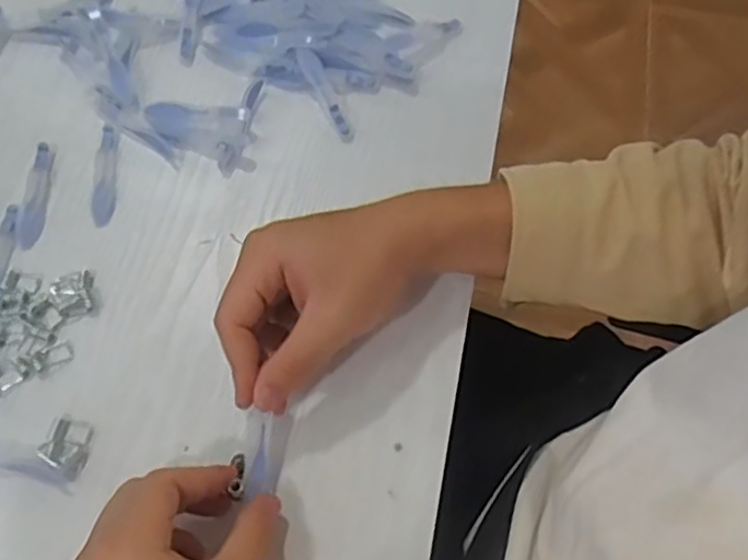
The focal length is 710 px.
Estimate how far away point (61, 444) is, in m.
0.40
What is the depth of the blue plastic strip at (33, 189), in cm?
47.4
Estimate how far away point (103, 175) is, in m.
0.48
